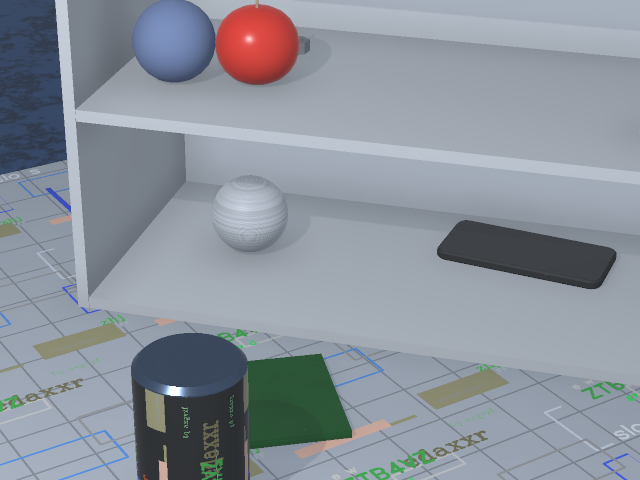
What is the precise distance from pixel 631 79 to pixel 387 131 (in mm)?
234

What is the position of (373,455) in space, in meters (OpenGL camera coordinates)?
(0.037, -0.151, -1.029)

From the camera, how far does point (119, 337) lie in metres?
1.171

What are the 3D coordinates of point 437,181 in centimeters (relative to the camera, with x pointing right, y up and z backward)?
(10.8, 5.4, -134.7)

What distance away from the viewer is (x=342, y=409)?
1069 mm

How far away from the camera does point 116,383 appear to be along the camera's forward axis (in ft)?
3.642

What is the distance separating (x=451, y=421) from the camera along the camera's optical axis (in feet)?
3.504

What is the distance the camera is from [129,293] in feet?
3.987

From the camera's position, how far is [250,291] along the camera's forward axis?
1.220 metres

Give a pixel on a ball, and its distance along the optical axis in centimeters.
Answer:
(249, 213), 124.2 centimeters

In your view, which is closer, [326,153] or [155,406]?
[155,406]

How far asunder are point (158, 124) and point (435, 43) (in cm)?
28.6

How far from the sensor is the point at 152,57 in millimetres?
1153

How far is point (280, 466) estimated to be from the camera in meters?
1.017

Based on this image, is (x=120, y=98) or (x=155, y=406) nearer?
(x=155, y=406)

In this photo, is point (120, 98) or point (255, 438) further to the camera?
point (120, 98)

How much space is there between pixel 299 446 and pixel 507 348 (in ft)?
0.657

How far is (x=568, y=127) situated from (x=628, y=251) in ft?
0.722
